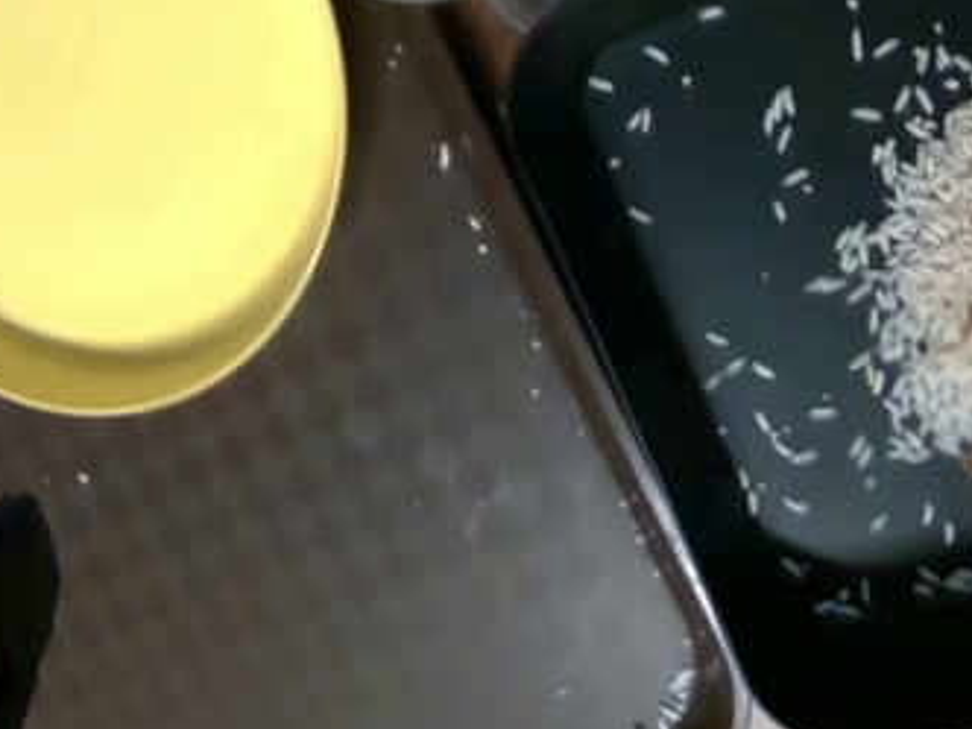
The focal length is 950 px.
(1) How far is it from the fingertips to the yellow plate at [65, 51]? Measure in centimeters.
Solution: Something like 25 centimeters.
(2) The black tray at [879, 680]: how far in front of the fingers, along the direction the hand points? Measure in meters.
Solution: Roughly 0.10 meters.
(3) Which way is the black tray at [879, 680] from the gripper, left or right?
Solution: Right!
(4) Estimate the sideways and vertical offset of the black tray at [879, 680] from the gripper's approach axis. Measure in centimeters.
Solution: Go 10 centimeters right and 14 centimeters down.
